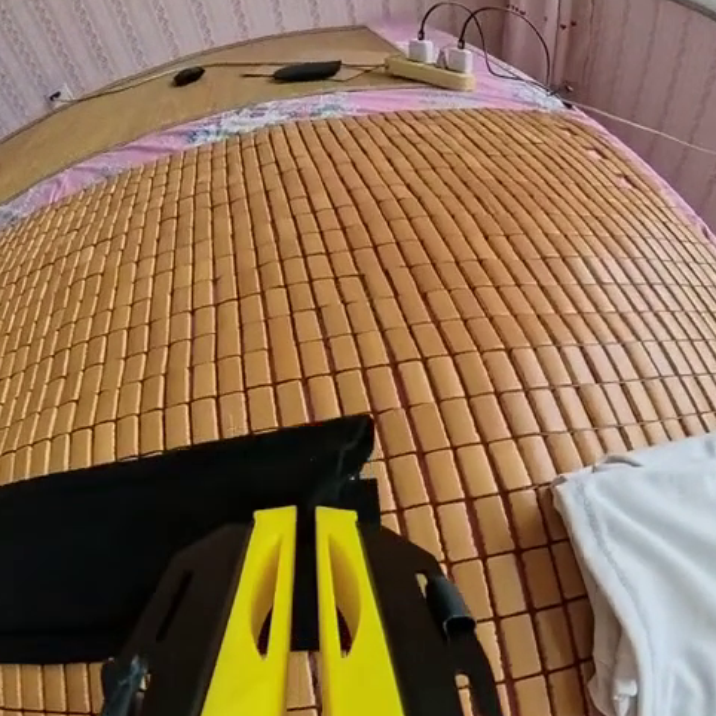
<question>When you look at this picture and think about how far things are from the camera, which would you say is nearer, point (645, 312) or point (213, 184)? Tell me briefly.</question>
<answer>It looks like point (645, 312) is nearer.</answer>
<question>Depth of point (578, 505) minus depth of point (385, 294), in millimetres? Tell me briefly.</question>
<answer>Around -167 millimetres, I think.</answer>
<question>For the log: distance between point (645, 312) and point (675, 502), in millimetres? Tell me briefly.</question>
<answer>~223 millimetres</answer>
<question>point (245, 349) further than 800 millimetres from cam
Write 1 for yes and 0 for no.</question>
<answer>0</answer>
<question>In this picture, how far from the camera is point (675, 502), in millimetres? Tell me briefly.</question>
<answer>218 millimetres from the camera.</answer>
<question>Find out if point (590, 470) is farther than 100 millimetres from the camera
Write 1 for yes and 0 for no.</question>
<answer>1</answer>
